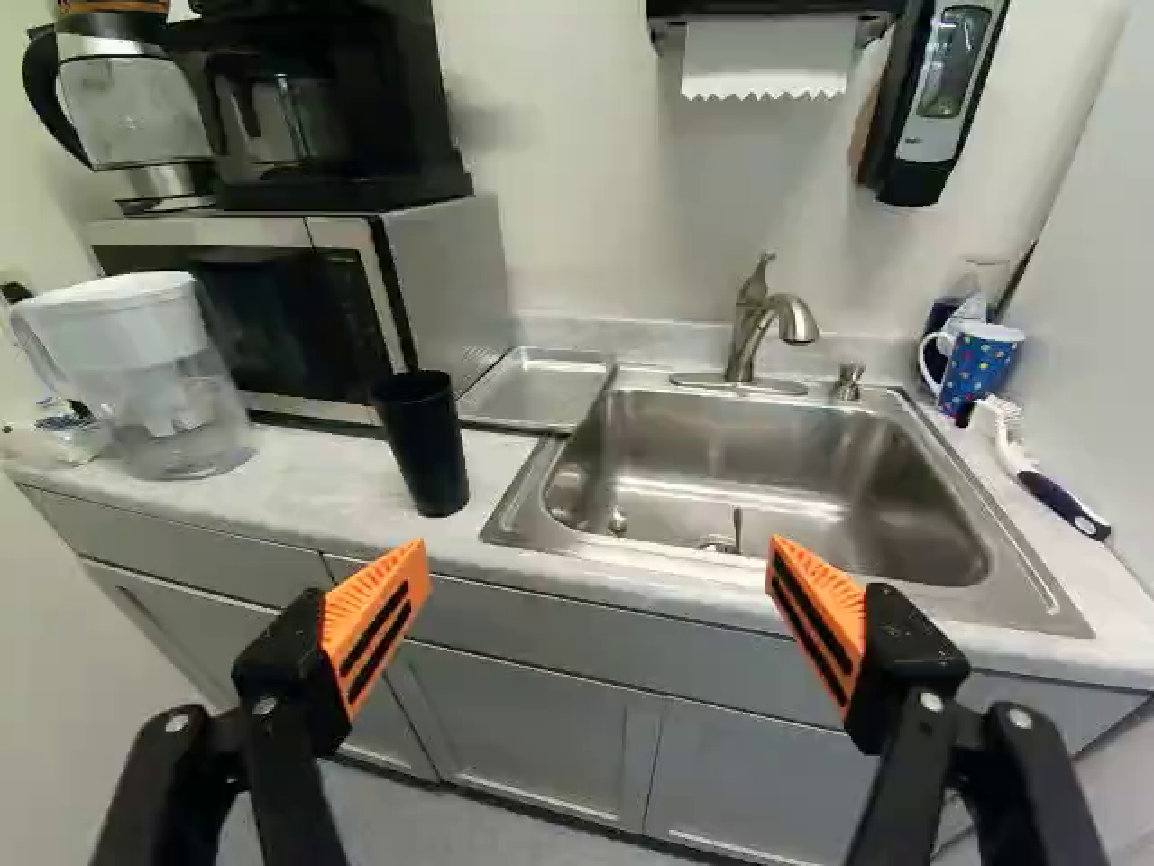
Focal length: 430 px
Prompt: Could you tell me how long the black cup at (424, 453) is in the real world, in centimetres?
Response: approx. 17.9 centimetres

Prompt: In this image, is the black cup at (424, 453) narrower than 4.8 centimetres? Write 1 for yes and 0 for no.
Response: 0

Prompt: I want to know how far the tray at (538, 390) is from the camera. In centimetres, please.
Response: approx. 83.7 centimetres

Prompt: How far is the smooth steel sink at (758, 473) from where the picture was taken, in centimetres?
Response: approx. 86.8 centimetres

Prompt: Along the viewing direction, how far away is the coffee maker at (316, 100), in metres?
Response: approx. 0.572 metres

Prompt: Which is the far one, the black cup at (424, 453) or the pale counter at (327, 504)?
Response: the pale counter

